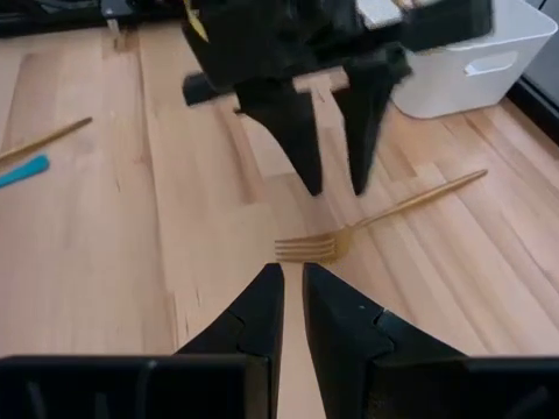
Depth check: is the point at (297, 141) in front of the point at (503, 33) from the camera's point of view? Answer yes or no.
Yes.
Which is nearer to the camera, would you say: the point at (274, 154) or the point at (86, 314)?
The point at (86, 314) is closer.
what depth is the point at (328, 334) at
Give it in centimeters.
8.3 cm, roughly.
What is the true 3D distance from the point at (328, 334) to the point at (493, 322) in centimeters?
That's roughly 23.4 cm.
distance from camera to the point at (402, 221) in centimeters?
Depth: 31.5 cm.
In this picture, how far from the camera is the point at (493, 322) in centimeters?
26.6 cm.
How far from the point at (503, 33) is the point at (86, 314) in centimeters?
Best guess: 46.5 cm.
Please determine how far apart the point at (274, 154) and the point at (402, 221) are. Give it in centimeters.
It comes to 12.9 cm.
